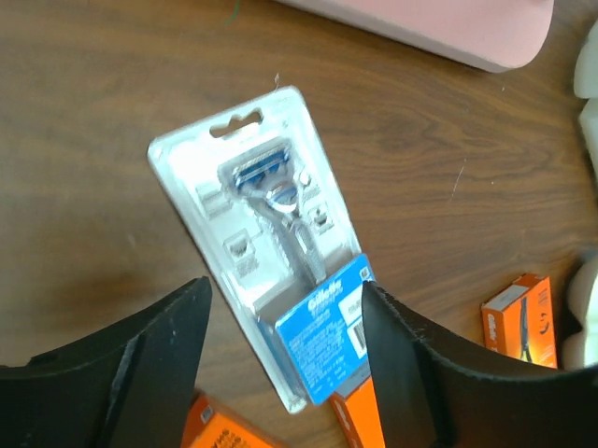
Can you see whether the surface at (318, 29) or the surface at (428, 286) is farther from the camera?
I think the surface at (428, 286).
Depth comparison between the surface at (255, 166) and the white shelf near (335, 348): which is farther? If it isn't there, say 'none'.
none
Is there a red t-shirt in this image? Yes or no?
no
